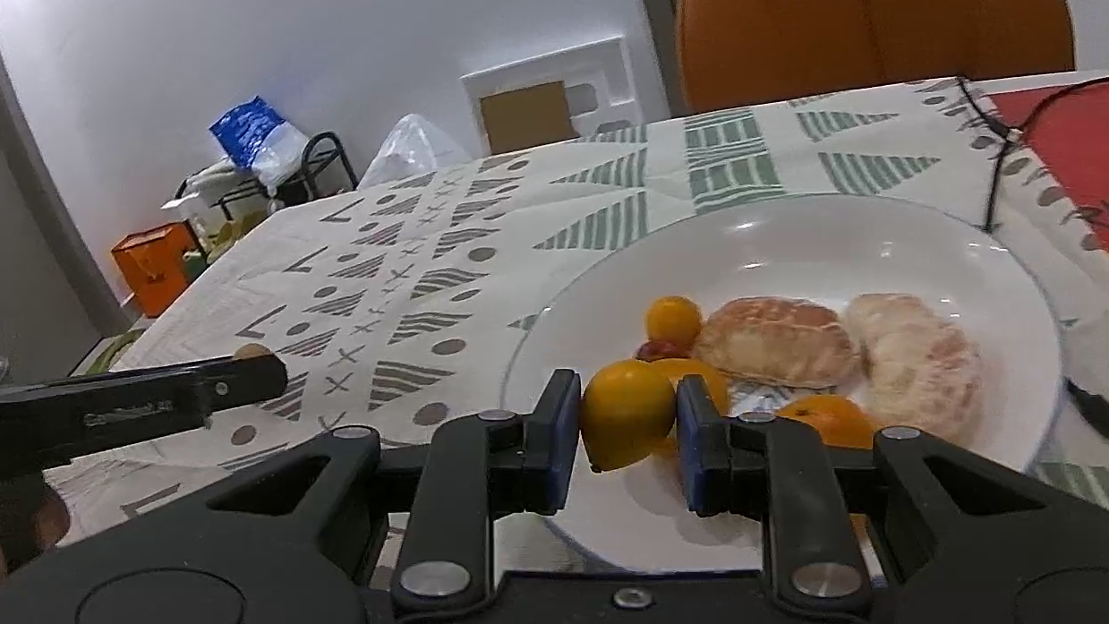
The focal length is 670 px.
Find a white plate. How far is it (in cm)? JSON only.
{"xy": [825, 247], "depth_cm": 29.7}
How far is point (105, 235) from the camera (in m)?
2.186
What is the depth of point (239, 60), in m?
1.815
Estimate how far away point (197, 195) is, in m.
1.814
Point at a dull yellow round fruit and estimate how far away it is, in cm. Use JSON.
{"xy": [626, 413], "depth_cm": 12.3}
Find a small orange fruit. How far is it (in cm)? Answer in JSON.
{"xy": [676, 320], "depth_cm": 28.1}
